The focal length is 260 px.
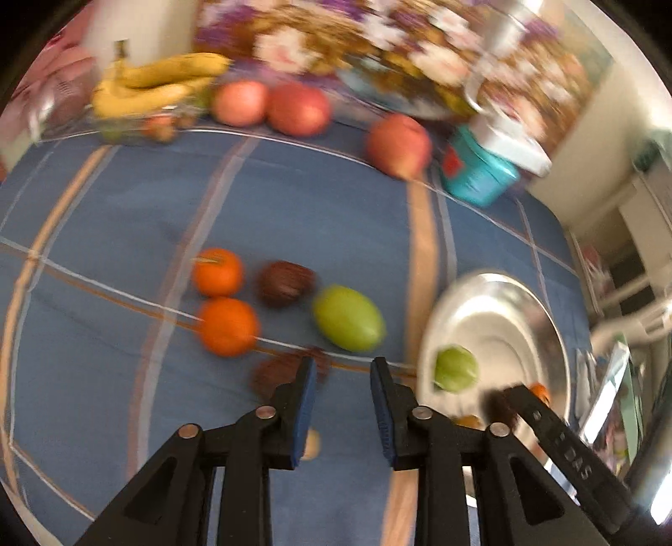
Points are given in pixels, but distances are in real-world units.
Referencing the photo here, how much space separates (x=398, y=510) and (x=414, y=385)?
0.362ft

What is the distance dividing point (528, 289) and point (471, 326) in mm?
93

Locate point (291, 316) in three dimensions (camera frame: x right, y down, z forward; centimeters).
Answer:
(-3.6, 1.6, 19.0)

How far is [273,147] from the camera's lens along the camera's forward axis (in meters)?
0.249

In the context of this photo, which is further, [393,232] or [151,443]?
[393,232]

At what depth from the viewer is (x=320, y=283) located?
0.205 meters

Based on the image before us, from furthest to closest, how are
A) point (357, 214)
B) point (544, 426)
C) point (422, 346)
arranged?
point (357, 214) > point (422, 346) > point (544, 426)

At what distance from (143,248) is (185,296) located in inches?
2.64

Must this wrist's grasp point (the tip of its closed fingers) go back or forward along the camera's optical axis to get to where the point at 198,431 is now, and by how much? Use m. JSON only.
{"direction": "back", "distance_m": 0.069}

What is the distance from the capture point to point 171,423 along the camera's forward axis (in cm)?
13.7

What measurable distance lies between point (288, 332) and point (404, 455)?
0.444ft

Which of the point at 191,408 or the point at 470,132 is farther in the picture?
the point at 470,132

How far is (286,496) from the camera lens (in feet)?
0.456

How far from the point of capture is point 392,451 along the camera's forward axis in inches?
2.62

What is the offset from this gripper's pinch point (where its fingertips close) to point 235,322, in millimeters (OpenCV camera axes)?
(-65, -18, 20)

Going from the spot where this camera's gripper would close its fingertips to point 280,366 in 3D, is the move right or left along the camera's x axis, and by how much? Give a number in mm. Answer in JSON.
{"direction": "left", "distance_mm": 37}

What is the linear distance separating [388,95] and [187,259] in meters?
0.314

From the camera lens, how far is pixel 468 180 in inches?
10.86

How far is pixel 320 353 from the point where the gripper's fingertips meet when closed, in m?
0.043

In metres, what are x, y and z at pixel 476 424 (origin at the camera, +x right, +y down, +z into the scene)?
(0.114, 0.108, 0.174)

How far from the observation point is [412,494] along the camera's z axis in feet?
0.518

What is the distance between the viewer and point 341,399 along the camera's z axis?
17.7 centimetres

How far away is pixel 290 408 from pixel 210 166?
0.826ft

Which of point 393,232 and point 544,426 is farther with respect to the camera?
point 393,232

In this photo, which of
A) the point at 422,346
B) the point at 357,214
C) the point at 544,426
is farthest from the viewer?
the point at 357,214

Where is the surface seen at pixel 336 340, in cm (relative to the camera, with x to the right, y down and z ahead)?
(-0.2, 3.1, 17.6)

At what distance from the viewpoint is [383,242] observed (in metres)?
0.233
